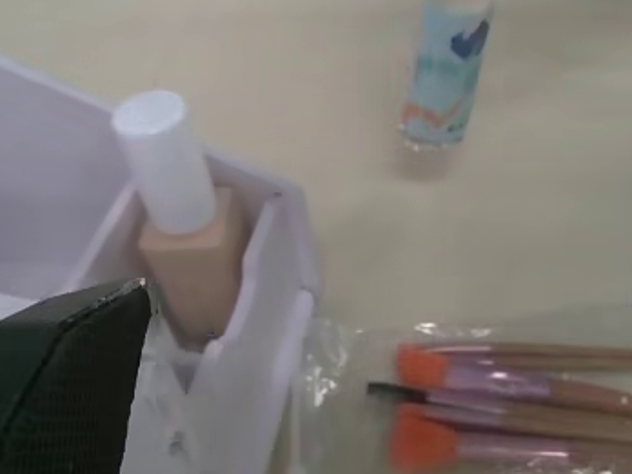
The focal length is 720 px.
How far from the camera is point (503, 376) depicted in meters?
0.276

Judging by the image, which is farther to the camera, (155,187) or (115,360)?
(155,187)

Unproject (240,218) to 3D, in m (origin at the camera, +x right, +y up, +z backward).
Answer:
(-0.029, 0.007, -0.274)

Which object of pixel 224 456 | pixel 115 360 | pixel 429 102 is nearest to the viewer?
pixel 115 360

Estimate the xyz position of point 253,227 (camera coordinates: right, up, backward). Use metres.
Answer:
(-0.025, 0.004, -0.282)

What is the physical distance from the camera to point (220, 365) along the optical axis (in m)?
0.228

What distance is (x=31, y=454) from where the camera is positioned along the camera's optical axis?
0.214ft

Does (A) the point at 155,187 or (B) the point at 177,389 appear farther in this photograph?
(A) the point at 155,187

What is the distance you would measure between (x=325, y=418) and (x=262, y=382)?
3.5 centimetres

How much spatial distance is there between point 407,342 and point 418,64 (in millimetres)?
122

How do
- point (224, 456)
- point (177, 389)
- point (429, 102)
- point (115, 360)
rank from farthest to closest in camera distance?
1. point (429, 102)
2. point (224, 456)
3. point (177, 389)
4. point (115, 360)

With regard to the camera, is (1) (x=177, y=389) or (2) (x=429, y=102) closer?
(1) (x=177, y=389)

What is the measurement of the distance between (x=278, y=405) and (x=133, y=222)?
0.089 m

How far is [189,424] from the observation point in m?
0.188

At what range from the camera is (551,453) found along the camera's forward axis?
0.829 feet

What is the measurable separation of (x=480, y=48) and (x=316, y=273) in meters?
0.119

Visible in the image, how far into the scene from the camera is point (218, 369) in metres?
0.227

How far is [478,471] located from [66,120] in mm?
197

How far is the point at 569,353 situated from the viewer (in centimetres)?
28.3

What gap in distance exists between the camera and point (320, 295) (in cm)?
32.0

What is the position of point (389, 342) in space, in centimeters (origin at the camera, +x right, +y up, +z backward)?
(3.0, -4.4, -30.4)

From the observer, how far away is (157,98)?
0.234 m

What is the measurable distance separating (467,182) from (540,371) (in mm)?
123
